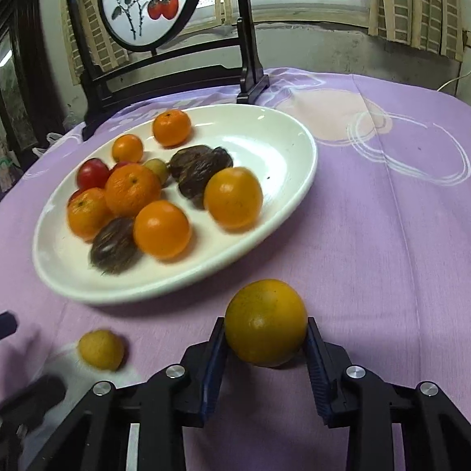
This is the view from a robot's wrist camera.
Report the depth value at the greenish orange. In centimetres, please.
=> 9.7 centimeters.
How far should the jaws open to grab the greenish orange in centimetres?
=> Somewhere near 3.6 centimeters.
